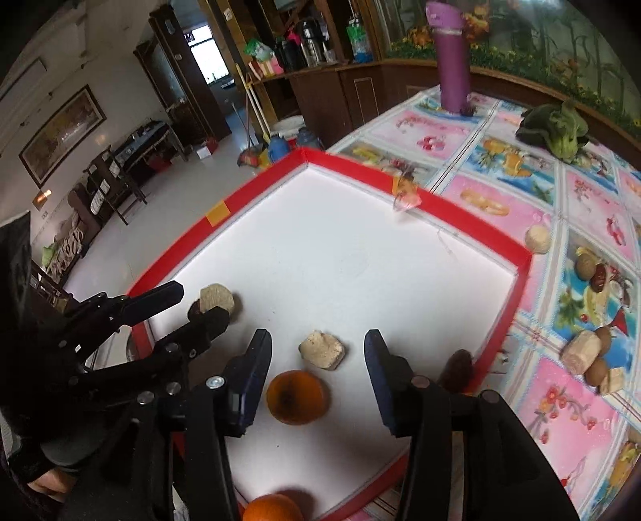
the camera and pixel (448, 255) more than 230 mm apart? No.
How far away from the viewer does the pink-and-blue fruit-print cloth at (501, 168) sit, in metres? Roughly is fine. 0.22 m.
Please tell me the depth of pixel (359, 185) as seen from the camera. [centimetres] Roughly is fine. 23 cm.
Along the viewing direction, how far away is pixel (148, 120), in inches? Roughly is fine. 120 in.
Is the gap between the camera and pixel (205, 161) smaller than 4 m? Yes.
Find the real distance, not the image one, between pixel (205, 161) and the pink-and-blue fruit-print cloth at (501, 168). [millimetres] 3094 mm.
